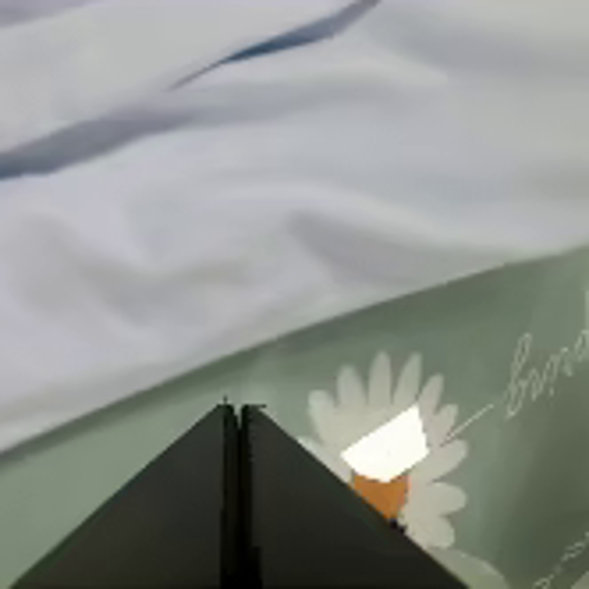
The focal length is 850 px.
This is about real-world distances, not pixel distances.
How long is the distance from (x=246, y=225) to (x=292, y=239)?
0.95 inches

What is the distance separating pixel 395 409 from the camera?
1.259 ft

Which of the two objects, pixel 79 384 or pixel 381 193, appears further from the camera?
pixel 381 193

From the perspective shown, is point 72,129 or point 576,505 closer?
point 72,129

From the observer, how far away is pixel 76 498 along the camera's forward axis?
28.3 cm

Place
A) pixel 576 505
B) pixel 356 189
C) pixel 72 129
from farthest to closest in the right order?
pixel 576 505 > pixel 356 189 > pixel 72 129

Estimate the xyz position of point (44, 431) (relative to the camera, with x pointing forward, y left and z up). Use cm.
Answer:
(27.5, 8.2, -4.5)

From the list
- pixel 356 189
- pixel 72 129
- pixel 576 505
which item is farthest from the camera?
pixel 576 505

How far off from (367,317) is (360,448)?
0.057 metres

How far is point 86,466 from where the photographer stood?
285 millimetres

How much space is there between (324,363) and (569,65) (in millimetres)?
221

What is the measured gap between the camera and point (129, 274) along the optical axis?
29.4 centimetres

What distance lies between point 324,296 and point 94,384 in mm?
110

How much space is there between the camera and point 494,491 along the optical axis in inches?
17.04

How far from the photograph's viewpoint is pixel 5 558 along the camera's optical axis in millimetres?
266

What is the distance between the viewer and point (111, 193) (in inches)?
11.33

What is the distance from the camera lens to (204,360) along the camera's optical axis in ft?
1.035

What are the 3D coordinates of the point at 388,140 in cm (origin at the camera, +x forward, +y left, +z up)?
(37.5, -4.1, 6.7)

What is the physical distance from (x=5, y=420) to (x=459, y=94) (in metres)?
0.256

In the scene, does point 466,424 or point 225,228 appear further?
point 466,424

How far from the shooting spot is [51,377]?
27.6 cm

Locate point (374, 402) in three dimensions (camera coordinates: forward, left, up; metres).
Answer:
(0.375, -0.035, -0.047)

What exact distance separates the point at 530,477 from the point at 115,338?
0.847 feet
